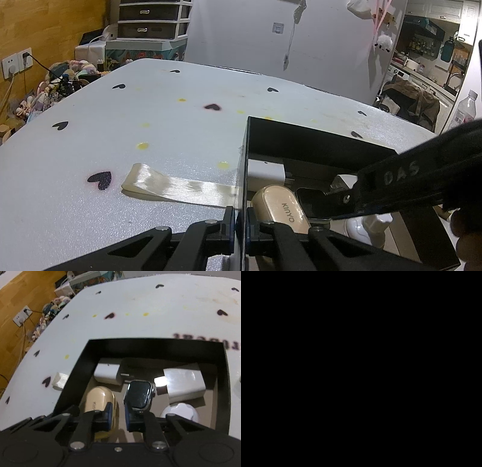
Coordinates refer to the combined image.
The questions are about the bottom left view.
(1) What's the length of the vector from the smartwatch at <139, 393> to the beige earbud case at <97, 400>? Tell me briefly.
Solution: Just about 0.060 metres.
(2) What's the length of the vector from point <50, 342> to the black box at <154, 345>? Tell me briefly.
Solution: Just about 0.362 metres.
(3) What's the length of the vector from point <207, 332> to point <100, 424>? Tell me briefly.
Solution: Just about 0.259 metres.
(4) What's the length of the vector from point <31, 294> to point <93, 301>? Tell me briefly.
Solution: Just about 0.822 metres.
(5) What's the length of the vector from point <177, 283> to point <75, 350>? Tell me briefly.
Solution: Just about 0.382 metres.
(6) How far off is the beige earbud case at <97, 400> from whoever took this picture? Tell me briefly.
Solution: Around 0.184 metres.
